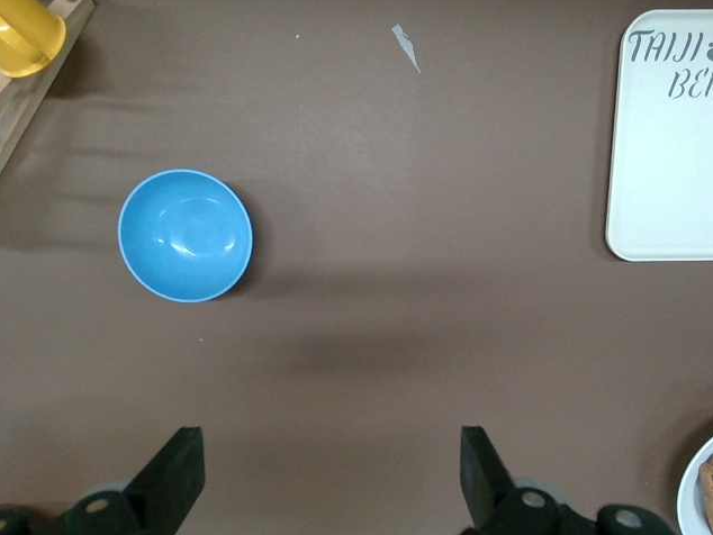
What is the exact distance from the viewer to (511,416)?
0.525 metres

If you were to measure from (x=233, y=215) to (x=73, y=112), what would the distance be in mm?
207

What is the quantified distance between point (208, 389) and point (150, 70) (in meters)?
0.363

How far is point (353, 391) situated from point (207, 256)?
23.1 centimetres

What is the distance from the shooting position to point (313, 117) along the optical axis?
0.473m

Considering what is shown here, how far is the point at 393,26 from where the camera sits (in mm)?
460

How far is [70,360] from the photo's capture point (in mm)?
513

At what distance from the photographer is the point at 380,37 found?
461mm

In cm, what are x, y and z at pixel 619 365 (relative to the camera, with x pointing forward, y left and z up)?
(51.6, -31.6, -11.9)

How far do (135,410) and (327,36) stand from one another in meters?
0.483

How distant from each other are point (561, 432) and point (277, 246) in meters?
0.412

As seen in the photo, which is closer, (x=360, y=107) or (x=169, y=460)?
(x=169, y=460)

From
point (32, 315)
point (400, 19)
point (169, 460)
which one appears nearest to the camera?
point (169, 460)

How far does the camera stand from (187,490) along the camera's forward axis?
136 millimetres

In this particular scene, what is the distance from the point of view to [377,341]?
51.0 centimetres

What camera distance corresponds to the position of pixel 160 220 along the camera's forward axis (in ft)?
1.528

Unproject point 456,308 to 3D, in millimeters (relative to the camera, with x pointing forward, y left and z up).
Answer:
(505, -116, -48)

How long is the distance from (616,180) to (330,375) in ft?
1.298

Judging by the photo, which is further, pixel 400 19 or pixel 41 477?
pixel 41 477

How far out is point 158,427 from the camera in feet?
1.725

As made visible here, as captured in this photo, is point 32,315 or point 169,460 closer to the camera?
point 169,460

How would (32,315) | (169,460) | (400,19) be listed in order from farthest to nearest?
(32,315) > (400,19) > (169,460)

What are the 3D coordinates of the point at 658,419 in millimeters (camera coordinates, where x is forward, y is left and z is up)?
(527, -372, -188)
